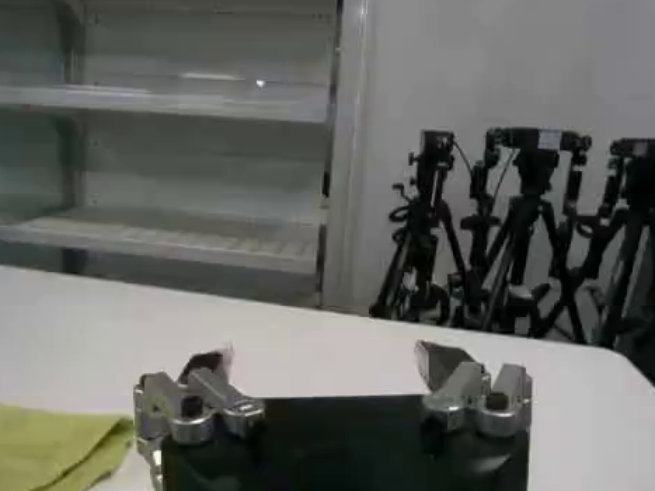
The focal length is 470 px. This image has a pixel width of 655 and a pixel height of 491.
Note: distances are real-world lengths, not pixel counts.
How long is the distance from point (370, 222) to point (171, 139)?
728 mm

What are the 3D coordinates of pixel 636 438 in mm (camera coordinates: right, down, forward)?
(285, 178, 426)

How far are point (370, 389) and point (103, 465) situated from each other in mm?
255

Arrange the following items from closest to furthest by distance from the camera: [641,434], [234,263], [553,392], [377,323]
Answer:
[641,434], [553,392], [377,323], [234,263]

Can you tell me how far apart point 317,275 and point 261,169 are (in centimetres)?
59.4

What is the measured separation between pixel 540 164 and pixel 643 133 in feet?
2.07

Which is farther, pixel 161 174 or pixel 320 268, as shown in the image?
pixel 161 174

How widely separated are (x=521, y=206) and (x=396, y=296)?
1.297ft

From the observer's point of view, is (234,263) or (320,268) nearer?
(320,268)

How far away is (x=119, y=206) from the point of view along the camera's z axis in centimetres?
160.5

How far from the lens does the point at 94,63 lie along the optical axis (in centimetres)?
152.8

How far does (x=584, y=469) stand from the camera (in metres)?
0.38

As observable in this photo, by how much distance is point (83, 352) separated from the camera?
19.85 inches

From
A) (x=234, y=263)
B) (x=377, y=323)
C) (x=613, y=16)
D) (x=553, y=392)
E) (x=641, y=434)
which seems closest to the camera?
(x=641, y=434)

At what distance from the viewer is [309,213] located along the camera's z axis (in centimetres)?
152.2

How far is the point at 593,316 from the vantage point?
151.3cm

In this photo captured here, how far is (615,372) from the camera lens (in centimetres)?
54.6

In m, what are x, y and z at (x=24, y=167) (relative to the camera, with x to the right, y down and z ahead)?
(-0.911, -0.234, 1.373)

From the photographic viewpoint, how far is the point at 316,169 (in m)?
1.49

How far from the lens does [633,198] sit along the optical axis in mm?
1195

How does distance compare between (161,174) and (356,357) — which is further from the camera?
(161,174)

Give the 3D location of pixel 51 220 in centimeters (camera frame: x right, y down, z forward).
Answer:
(-84.1, -7.5, 139.0)

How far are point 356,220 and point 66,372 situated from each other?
1254 mm
